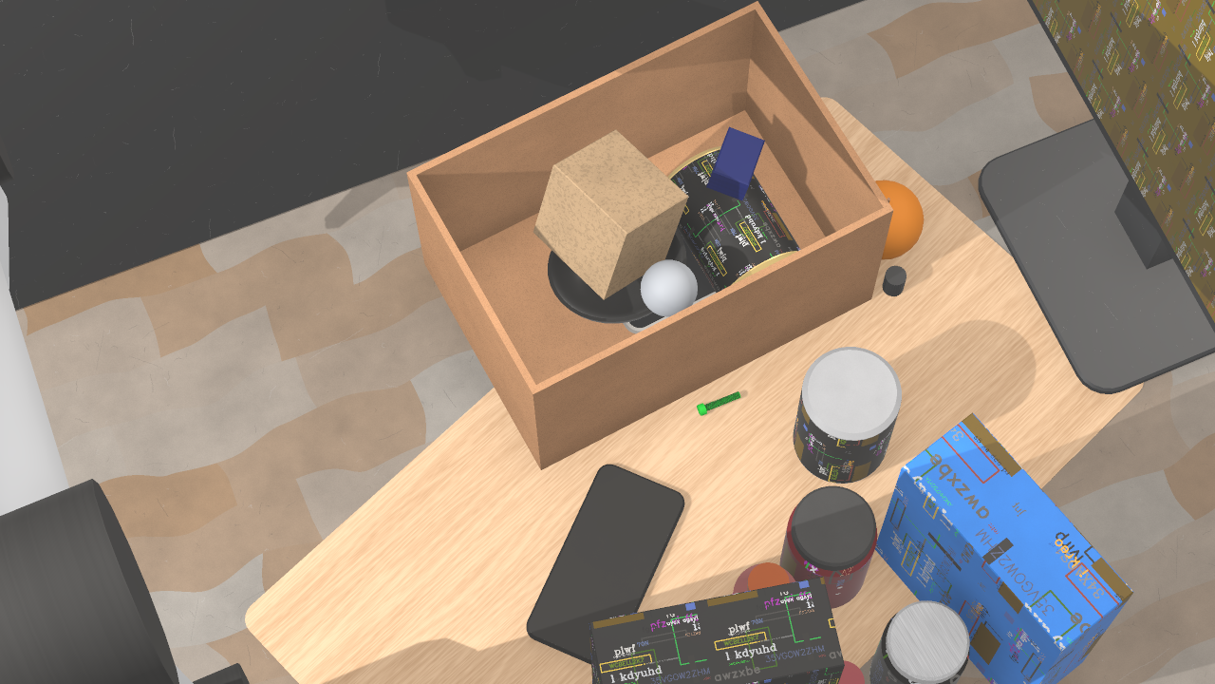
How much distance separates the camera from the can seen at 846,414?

6 ft

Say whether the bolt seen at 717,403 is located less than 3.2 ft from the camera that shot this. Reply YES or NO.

NO

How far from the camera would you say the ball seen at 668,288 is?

6 ft

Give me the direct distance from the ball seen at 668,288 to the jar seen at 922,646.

1 ft

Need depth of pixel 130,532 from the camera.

6 ft

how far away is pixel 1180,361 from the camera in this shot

6 ft

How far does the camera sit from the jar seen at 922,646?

6 ft

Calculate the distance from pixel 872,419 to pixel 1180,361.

1 ft

